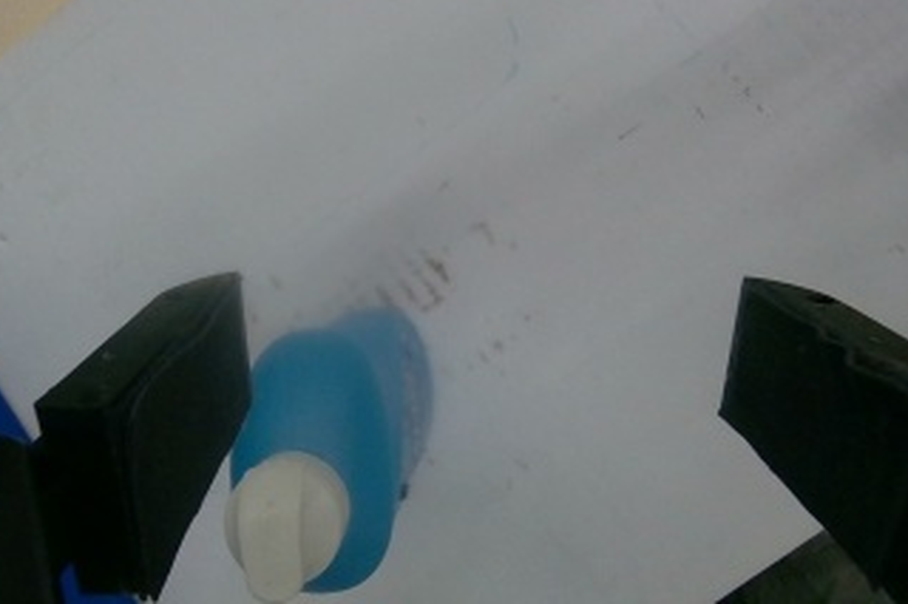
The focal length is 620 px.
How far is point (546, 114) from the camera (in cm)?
34.9
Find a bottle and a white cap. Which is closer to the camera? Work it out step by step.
Bottle: pixel (333, 435), depth ≈ 18.6 cm
White cap: pixel (288, 506), depth ≈ 16.0 cm
Compare the depths: 16.0 < 18.6
Closer to the camera: white cap
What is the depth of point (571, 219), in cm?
34.6
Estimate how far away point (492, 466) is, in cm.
34.7
